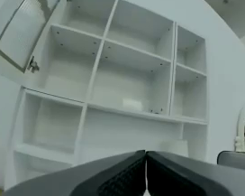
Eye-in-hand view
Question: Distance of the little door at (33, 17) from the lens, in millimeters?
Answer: Approximately 431 millimeters.

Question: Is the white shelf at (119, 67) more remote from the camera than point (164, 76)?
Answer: Yes

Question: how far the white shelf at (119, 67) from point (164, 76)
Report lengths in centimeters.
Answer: Looks like 31 centimeters.

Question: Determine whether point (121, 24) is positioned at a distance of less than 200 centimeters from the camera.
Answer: Yes

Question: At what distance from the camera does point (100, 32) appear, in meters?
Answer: It's about 0.90 meters away.

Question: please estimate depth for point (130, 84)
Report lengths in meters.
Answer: It's roughly 0.90 meters from the lens.

